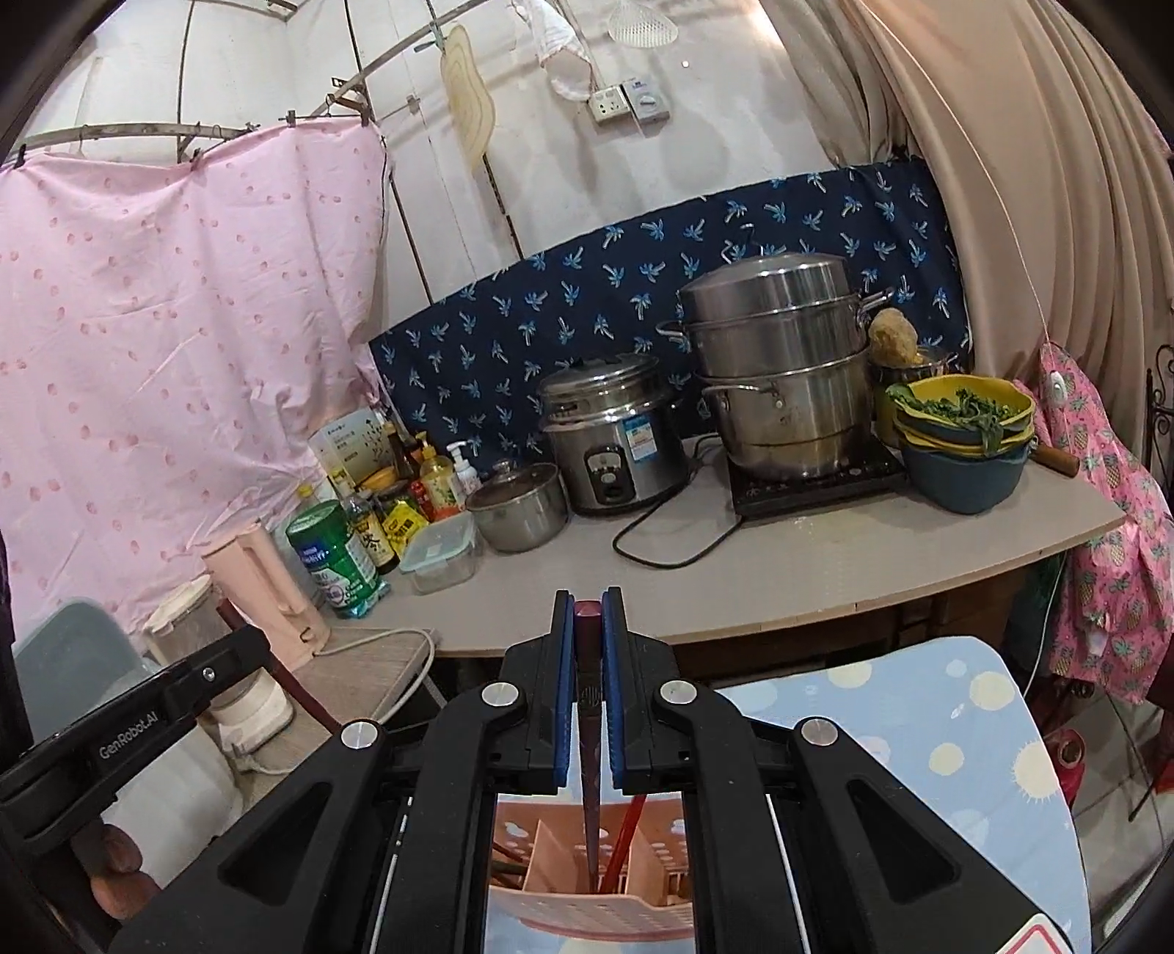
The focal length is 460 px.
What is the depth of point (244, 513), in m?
0.70
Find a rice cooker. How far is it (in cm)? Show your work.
Location: (621, 459)
Edge pixels: (551, 446), (672, 422)
Size in pixels = sqrt((672 - 551)^2 + (446 - 422)^2) = 123 px
Physical size ≈ 21.9 cm
Distance = focal length * physical size / size in pixels = 460 * 21.9 / 123 = 81.9 cm
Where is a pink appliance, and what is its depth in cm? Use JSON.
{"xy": [246, 568], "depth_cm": 54.5}
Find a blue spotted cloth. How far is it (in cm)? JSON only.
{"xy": [462, 369], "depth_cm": 107.8}
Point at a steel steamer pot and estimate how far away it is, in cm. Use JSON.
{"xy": [776, 329], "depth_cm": 53.6}
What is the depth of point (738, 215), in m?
0.77
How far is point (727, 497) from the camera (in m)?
0.77
